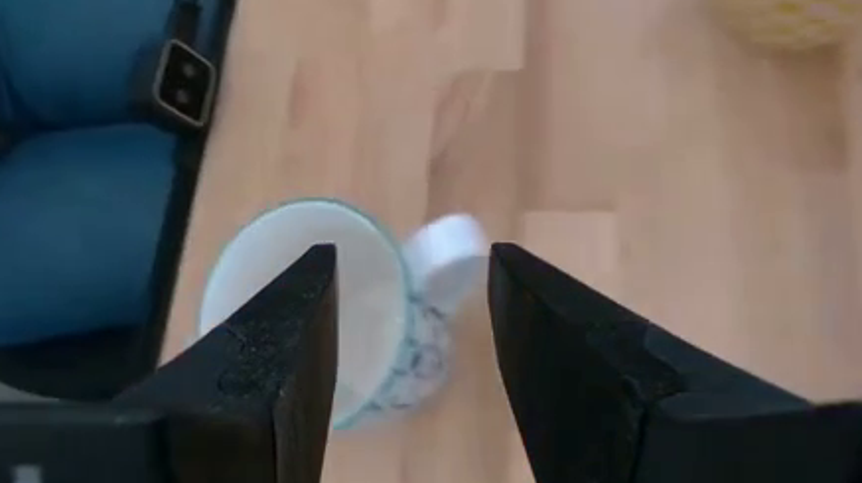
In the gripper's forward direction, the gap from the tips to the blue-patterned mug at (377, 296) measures 9 cm.
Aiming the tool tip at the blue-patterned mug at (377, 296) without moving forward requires 0 cm left and 6 cm down.
